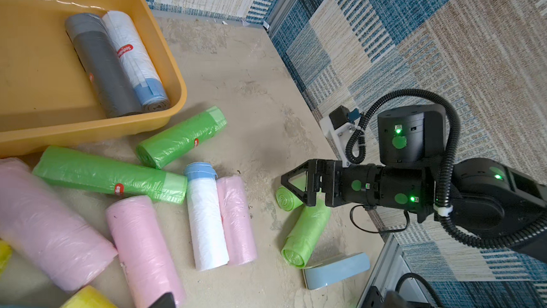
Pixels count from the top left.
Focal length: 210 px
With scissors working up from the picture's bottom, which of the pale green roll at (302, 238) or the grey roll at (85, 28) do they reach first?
The pale green roll
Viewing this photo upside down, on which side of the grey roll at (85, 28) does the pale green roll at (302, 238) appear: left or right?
Left
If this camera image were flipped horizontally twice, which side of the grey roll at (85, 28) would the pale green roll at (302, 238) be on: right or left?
Right
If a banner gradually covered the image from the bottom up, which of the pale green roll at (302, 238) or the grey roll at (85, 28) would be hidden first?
The pale green roll
